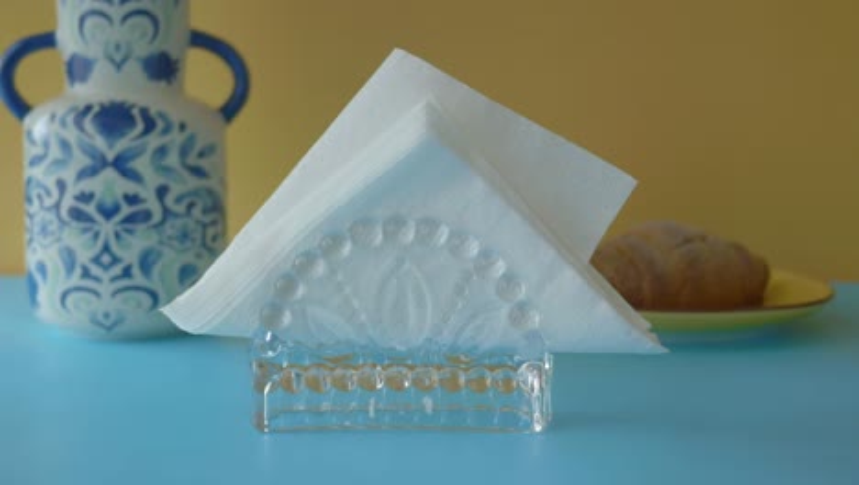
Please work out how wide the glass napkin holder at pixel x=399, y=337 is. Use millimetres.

Probably around 131 mm.

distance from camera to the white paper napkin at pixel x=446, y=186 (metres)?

It's about 0.655 m away.

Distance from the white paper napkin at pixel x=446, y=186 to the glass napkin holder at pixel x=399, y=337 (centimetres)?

About 7.3 cm.

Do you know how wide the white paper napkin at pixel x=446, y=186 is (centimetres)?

Best guess: 16.9 cm.

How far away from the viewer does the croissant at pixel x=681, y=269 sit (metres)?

0.879 m, roughly.

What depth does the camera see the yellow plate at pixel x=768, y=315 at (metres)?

Roughly 0.843 m from the viewpoint.

